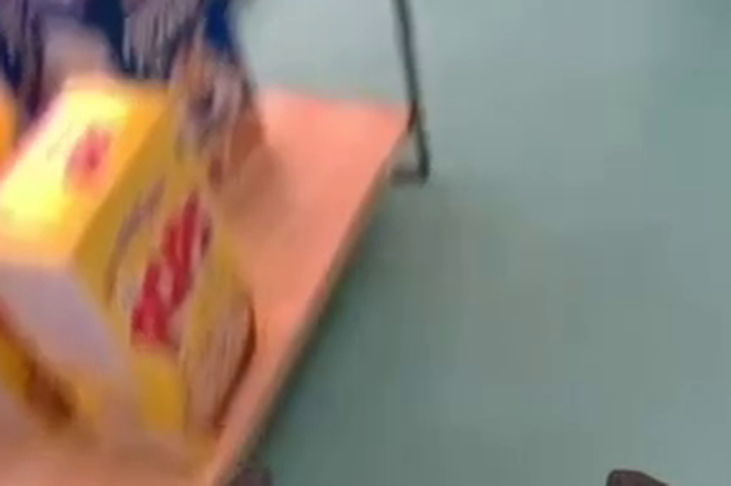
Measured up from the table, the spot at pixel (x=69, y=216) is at 16.8 centimetres.
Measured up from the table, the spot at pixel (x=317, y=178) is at 4.4 centimetres.
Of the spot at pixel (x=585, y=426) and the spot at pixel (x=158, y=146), the spot at pixel (x=158, y=146) is higher.
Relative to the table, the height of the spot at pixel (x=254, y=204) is 4.4 centimetres.
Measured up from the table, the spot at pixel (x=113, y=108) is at 16.9 centimetres.
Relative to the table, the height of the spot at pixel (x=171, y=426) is 7.7 centimetres.
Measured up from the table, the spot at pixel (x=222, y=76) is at 9.3 centimetres.
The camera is 31.2 centimetres above the table.
